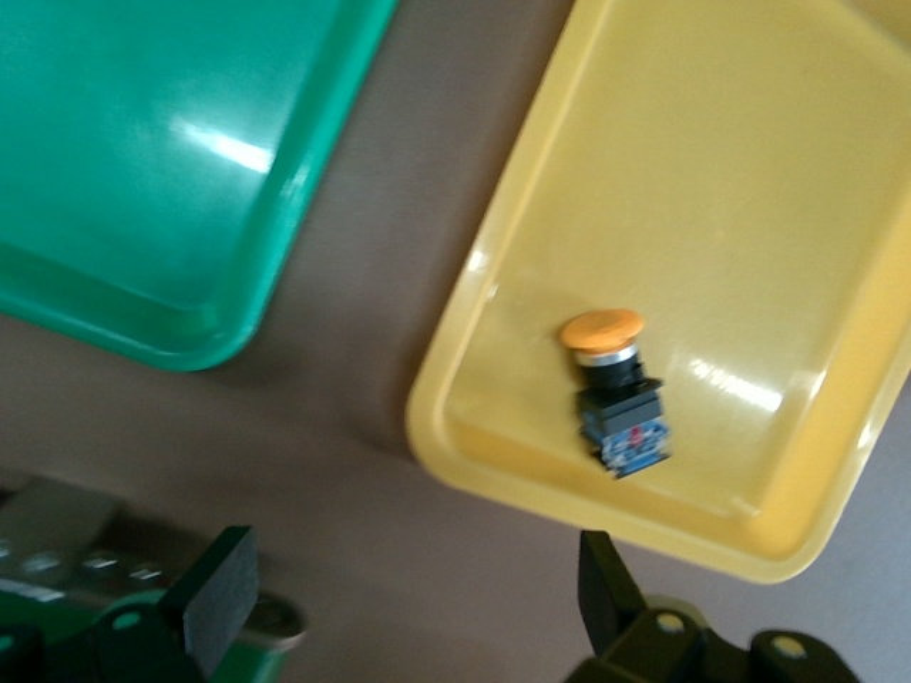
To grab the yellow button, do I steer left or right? right
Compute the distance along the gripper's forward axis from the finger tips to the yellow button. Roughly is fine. 10 centimeters
